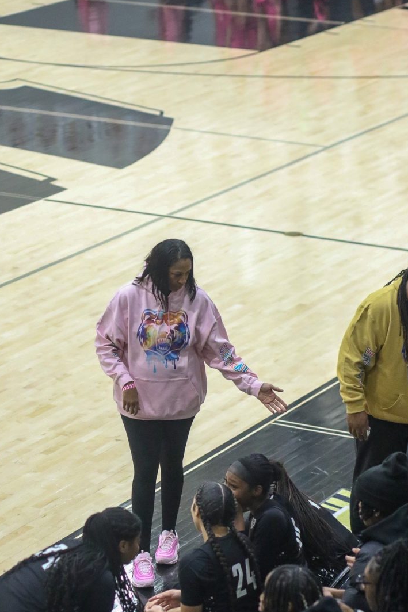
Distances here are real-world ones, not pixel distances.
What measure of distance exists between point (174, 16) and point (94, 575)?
86.6ft

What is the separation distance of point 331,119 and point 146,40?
7316 mm

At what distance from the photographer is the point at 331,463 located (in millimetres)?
11147

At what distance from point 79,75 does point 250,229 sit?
9.22m

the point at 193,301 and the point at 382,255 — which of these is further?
the point at 382,255

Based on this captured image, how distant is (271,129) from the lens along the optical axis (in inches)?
881

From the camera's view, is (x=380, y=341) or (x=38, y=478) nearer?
(x=380, y=341)

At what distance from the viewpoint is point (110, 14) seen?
1292 inches

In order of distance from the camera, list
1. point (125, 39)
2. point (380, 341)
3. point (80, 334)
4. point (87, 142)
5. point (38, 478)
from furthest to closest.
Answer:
point (125, 39), point (87, 142), point (80, 334), point (38, 478), point (380, 341)

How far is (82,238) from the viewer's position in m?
17.4

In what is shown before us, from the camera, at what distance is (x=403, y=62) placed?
2679 cm

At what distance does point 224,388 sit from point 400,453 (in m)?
5.76

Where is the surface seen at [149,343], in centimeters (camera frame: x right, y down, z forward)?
(-21, 14, 905)

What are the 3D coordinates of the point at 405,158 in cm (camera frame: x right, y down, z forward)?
(178, -131, 2060)

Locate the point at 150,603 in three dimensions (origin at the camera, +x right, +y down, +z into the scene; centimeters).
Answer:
(-18, 100, 783)

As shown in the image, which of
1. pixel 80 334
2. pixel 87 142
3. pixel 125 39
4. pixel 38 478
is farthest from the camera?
pixel 125 39

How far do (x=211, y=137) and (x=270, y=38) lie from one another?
799 centimetres

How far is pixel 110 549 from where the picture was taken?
6.83m

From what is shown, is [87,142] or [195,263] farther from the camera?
[87,142]

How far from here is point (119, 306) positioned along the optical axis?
903cm

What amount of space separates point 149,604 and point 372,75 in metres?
18.5

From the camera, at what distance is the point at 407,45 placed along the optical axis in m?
28.5

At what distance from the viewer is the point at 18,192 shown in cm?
1936
